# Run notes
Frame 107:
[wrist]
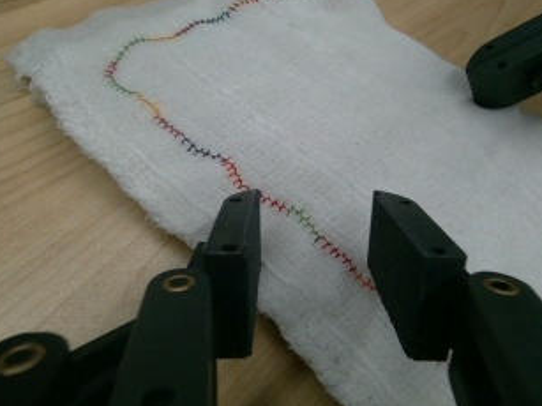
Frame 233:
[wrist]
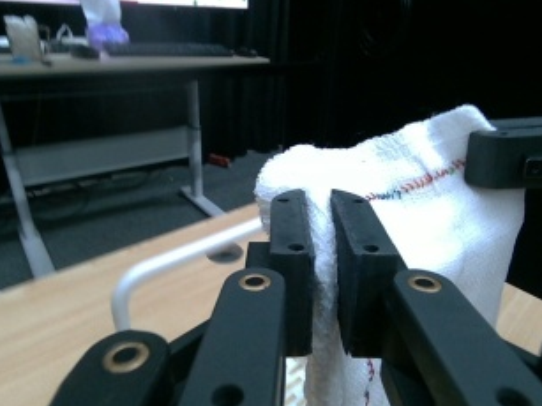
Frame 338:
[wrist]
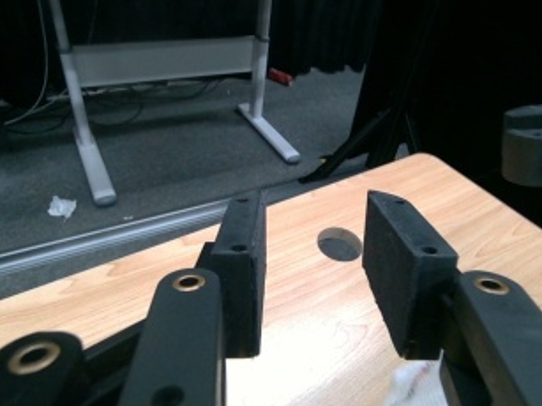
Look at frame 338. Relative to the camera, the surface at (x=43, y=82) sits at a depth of 161.9 cm.
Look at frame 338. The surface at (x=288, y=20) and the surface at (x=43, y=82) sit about 125.3 cm from each other.
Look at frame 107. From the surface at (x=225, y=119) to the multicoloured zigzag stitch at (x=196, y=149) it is 1.8 cm.
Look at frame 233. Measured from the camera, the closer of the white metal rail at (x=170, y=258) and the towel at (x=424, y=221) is the towel.
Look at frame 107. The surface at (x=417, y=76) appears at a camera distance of 16.8 cm.
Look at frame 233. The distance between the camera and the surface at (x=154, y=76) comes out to 110.5 cm.
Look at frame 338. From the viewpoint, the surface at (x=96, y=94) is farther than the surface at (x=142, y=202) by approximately 52.8 cm.
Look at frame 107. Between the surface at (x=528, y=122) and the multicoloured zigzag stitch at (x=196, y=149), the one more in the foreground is the multicoloured zigzag stitch at (x=196, y=149).
